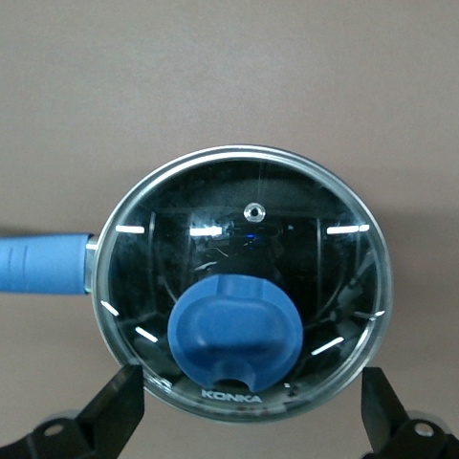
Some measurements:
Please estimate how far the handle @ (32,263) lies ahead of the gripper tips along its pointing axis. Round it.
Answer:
0.05 m in the pointing direction.
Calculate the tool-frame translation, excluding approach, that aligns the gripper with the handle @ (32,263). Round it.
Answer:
It's 0.13 m left and 0.04 m up.
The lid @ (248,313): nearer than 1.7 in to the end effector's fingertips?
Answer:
yes
